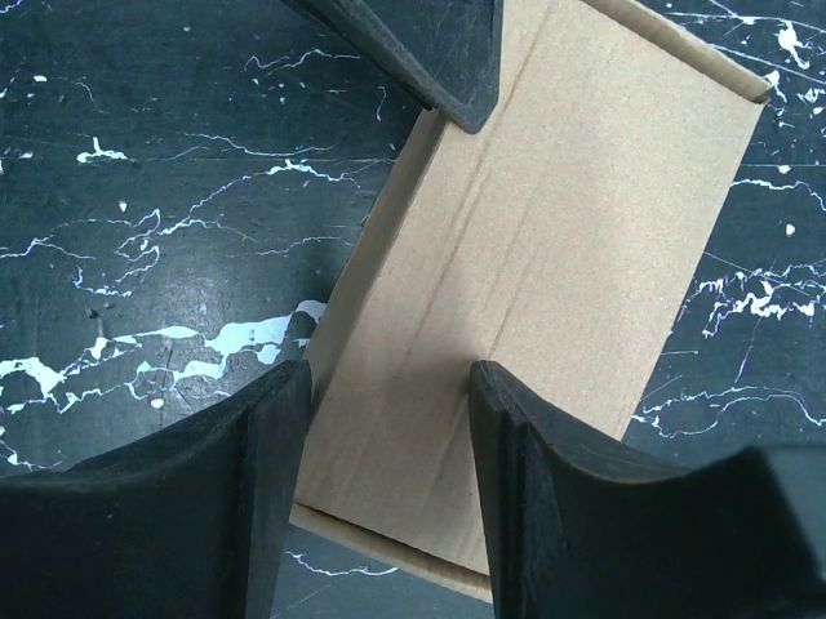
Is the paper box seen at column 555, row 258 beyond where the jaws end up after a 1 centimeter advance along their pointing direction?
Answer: yes
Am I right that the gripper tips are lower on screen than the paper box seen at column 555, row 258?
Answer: yes
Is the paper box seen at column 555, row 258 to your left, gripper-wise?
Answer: no
